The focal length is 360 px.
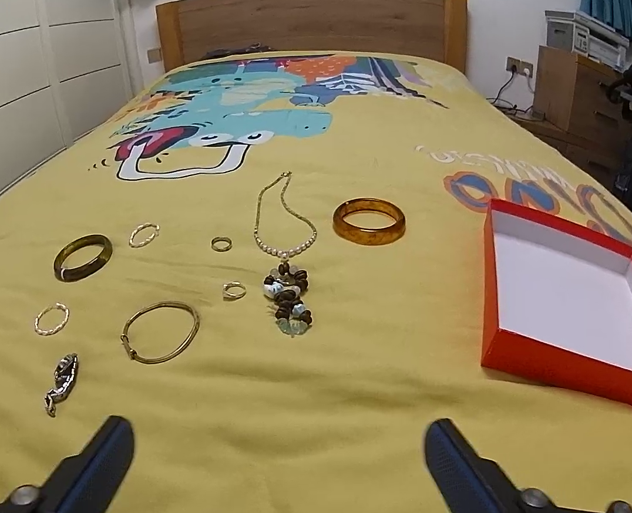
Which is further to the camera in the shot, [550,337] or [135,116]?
[135,116]

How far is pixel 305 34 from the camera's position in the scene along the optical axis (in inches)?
62.11

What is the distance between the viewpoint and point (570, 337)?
0.253 metres

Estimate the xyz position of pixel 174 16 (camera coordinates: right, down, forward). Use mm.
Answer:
(-688, -1318, 1512)

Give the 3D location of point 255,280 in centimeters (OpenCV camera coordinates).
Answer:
(-5.3, 2.0, 31.1)

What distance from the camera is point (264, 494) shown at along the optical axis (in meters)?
0.162

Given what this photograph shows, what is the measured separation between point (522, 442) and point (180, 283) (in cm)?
30.1

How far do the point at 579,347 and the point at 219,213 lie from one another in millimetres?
391

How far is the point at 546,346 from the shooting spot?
0.200 metres

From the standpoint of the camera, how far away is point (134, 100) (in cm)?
130.9

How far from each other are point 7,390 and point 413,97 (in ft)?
3.899

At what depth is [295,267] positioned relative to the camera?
32.0 cm

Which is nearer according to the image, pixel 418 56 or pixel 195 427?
pixel 195 427

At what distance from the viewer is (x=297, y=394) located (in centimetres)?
21.6

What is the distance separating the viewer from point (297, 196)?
42.8cm

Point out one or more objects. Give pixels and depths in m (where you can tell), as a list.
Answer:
- pearl necklace (284, 223)
- yellow bedspread (330, 505): 0.156 m
- empty red box (577, 293): 0.297 m
- bead bracelet (289, 296)
- wooden headboard (312, 20): 1.537 m
- amber bangle (368, 221)

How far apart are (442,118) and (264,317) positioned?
78.2 centimetres

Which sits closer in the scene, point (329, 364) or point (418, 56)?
point (329, 364)
